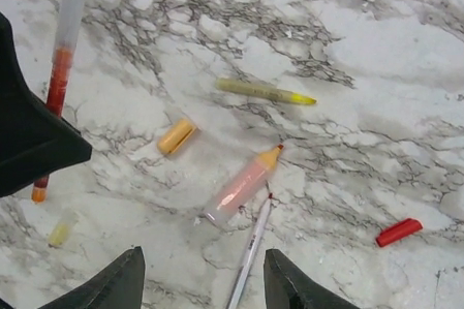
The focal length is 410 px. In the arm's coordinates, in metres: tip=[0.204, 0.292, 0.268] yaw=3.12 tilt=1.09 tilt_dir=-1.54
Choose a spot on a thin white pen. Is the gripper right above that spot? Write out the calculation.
Thin white pen: at (254, 240)
Where the gripper would land: (243, 282)
Offset right in the image ~ 0.012 m
Offset up in the image ~ 0.039 m
Image right, in the arm's axes = (cos(yaw), sin(yaw)) = (cos(3.12), sin(3.12)) = (-1.000, 0.022)
Image up, in the arm's axes = (-sin(yaw), cos(yaw)) = (-0.022, -1.000)
Move = offset right * image right + offset up * image up = 0.012 * (-1.000, 0.022) + 0.039 * (-0.022, -1.000) = (-0.013, -0.039) m
New position = tip + move = (0.204, 0.292) + (-0.013, -0.039) = (0.191, 0.253) m
Length of the move = sqrt((-0.013)**2 + (-0.039)**2) = 0.041 m
Lined up (within 0.02 m)? 0.041 >= 0.02, so no
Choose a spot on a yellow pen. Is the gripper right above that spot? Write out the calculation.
Yellow pen: at (273, 94)
Where the gripper would land: (243, 282)
Offset right in the image ~ 0.036 m
Offset up in the image ~ 0.188 m
Image right, in the arm's axes = (cos(yaw), sin(yaw)) = (cos(3.12), sin(3.12)) = (-1.000, 0.022)
Image up, in the arm's axes = (-sin(yaw), cos(yaw)) = (-0.022, -1.000)
Move = offset right * image right + offset up * image up = 0.036 * (-1.000, 0.022) + 0.188 * (-0.022, -1.000) = (-0.040, -0.187) m
New position = tip + move = (0.204, 0.292) + (-0.040, -0.187) = (0.164, 0.105) m
Length of the move = sqrt((-0.040)**2 + (-0.187)**2) = 0.191 m
Lined up (within 0.02 m)? 0.191 >= 0.02, so no
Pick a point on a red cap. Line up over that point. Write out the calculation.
Red cap: at (408, 226)
Where the gripper would land: (243, 282)
Offset right in the image ~ 0.156 m
Offset up in the image ~ 0.047 m
Image right, in the arm's axes = (cos(yaw), sin(yaw)) = (cos(3.12), sin(3.12)) = (-1.000, 0.022)
Image up, in the arm's axes = (-sin(yaw), cos(yaw)) = (-0.022, -1.000)
Move = offset right * image right + offset up * image up = 0.156 * (-1.000, 0.022) + 0.047 * (-0.022, -1.000) = (-0.157, -0.044) m
New position = tip + move = (0.204, 0.292) + (-0.157, -0.044) = (0.047, 0.248) m
Length of the move = sqrt((-0.157)**2 + (-0.044)**2) = 0.163 m
Lined up to begin with (within 0.02 m)? 0.163 >= 0.02, so no
